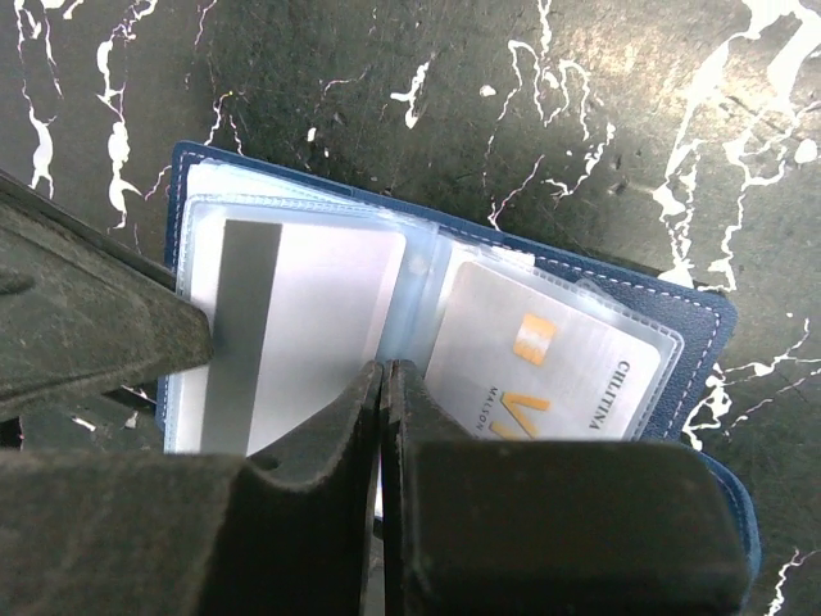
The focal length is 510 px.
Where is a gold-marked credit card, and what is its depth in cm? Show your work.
Pixel: (526, 366)
Edges: (439, 332), (633, 418)
Apparent size = √((633 − 439)² + (418 − 332)²) = 212 px
Real size ≈ 5.0 cm
Distance from the camera = focal length × real size / apparent size = 510 × 5.0 / 212 = 12.0 cm
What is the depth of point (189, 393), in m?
0.114
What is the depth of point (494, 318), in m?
0.124
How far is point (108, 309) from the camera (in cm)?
9.8
